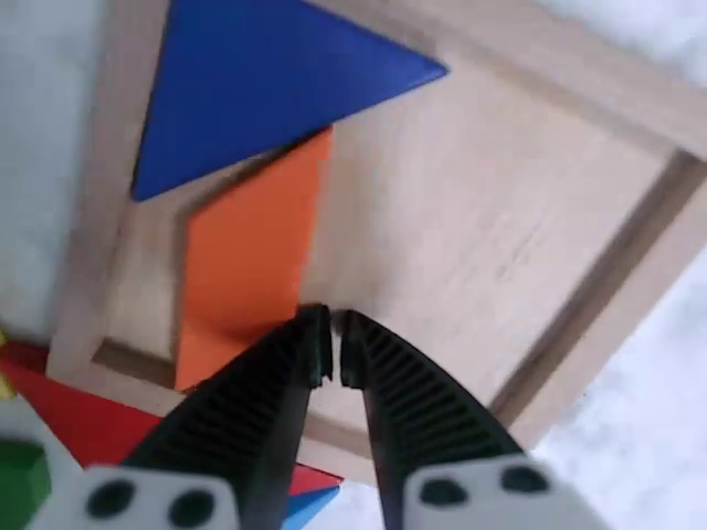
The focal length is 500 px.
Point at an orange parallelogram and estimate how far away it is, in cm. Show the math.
Pixel: (249, 260)
Endpoints: (184, 245), (301, 269)
Span in pixels = √((301 − 184)² + (269 − 245)²) = 119 px
True span ≈ 2.7 cm
Depth = focal length × true span / span in pixels = 500 × 2.7 / 119 = 11.3 cm
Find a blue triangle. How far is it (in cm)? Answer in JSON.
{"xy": [266, 89], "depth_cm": 10.0}
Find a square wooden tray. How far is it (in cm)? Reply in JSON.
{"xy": [619, 299], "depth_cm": 11.7}
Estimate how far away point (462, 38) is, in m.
0.093
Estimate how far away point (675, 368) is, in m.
0.131
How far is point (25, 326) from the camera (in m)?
0.131
